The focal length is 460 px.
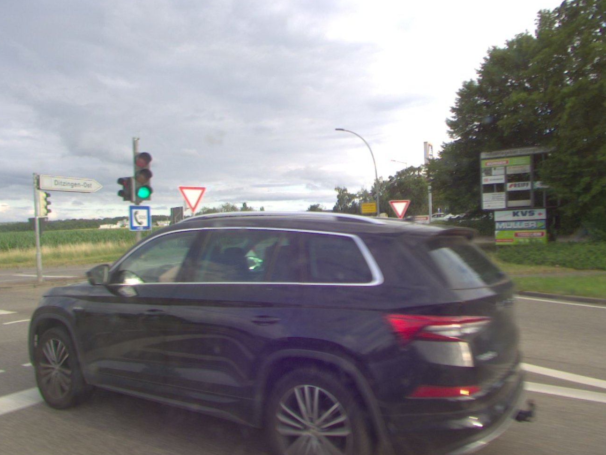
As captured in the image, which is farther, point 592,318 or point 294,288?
point 592,318

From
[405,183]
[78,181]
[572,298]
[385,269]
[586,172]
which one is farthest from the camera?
[405,183]

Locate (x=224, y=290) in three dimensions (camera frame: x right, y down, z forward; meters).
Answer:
(-0.52, 0.40, 3.07)

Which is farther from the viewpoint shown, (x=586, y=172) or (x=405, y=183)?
(x=405, y=183)

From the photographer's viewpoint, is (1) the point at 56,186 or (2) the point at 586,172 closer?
(1) the point at 56,186

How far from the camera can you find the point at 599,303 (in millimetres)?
9402

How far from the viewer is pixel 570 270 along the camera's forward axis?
16177 mm

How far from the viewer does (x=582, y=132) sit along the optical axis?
19071 millimetres

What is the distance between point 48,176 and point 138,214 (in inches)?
310

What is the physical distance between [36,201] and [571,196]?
2141 centimetres

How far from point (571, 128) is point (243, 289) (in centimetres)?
2049

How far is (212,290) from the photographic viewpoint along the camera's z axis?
3.01 m

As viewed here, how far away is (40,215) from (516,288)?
59.0 feet

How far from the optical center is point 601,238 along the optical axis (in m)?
19.0

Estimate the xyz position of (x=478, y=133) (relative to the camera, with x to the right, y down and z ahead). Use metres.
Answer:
(9.75, -4.99, 25.18)

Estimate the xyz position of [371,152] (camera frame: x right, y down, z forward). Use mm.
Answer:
(4344, -4540, 28795)

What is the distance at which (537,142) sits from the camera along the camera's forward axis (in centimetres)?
2437

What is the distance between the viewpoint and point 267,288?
308 cm

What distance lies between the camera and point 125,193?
37.5 ft

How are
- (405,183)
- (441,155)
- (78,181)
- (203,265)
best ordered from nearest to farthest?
(203,265)
(78,181)
(441,155)
(405,183)

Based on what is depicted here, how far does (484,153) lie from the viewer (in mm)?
24612

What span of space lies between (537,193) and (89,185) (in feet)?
71.3

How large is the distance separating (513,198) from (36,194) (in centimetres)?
2329
